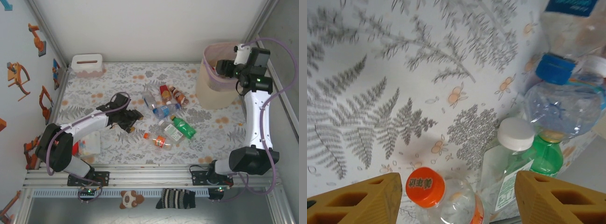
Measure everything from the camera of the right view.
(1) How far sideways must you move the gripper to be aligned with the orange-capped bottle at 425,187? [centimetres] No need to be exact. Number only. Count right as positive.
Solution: -3
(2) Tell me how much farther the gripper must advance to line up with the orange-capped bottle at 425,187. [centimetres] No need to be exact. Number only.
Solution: 4
